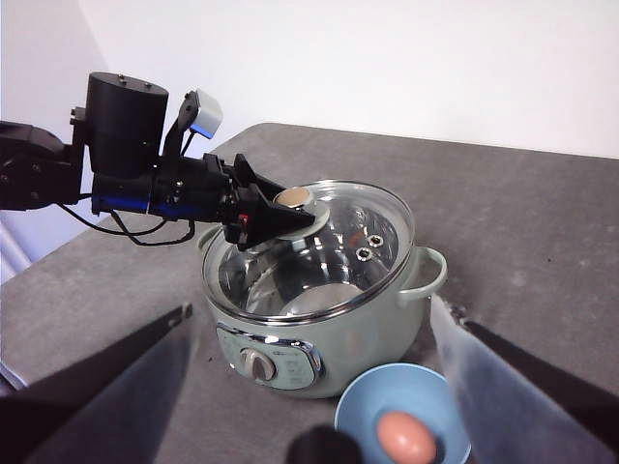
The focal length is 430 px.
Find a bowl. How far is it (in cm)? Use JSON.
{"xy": [404, 387], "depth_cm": 43.0}
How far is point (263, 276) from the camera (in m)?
0.557
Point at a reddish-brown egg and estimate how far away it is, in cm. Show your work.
Location: (404, 439)
Edge pixels: (377, 437), (432, 437)
Size in pixels = 432 - 377 = 55 px
True size ≈ 4.9 cm
Distance from the camera = focal length * true size / size in pixels = 430 * 4.9 / 55 = 38.3 cm
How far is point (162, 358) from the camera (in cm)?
10.4
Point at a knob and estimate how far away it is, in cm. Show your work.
Location: (258, 367)
Edge pixels: (242, 364), (273, 364)
Size in pixels = 273 - 242 = 31 px
True size ≈ 3.1 cm
Distance from the camera = focal length * true size / size in pixels = 430 * 3.1 / 31 = 43.0 cm
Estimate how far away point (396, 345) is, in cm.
44.8
